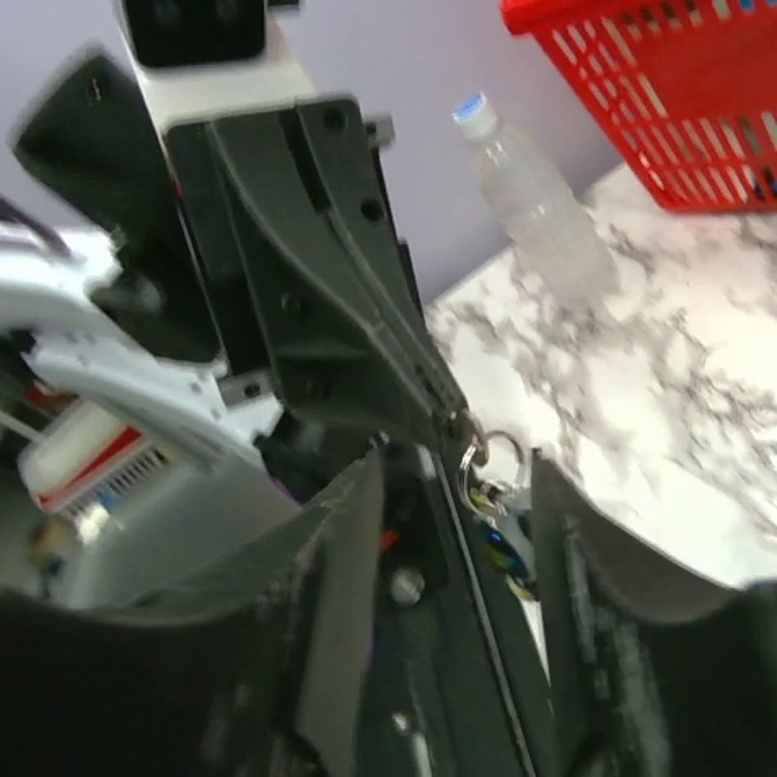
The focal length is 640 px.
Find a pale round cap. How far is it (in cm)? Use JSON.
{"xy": [474, 116], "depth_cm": 47.6}
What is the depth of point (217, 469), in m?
0.81
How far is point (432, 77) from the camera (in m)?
0.63
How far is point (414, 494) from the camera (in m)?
0.56
